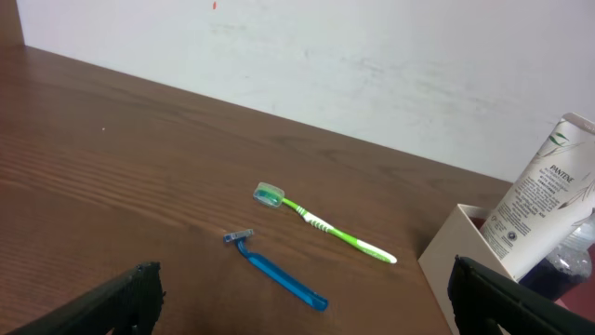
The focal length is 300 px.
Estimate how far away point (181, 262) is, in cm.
27.9
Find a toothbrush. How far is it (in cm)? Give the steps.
Location: (270, 194)
Opposite edges: (257, 189), (396, 259)
Span in the image = sqrt((396 - 257)**2 + (259 - 189)**2) = 156 px
Actual span ~ 18.5 cm
Distance from the camera = focal length * actual span / span in the image = 300 * 18.5 / 156 = 35.6 cm
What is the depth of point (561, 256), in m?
0.258
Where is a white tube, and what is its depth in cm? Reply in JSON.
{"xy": [548, 201], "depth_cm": 23.6}
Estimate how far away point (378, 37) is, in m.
0.522
